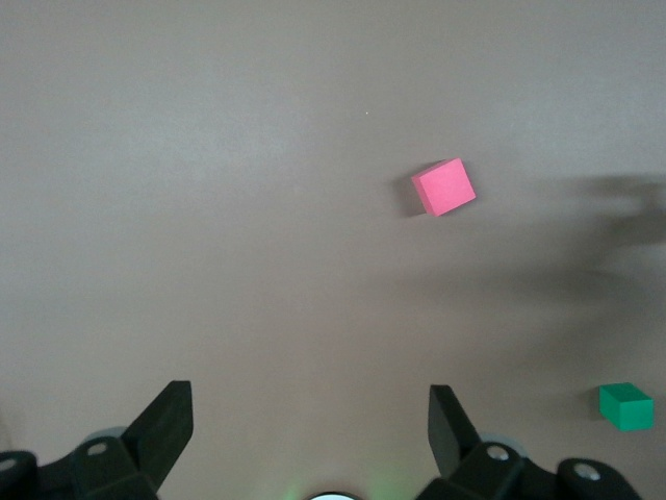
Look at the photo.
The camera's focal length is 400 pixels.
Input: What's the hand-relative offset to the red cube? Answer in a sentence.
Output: Travel 15.4 cm to the right, 11.8 cm up and 38.9 cm forward.
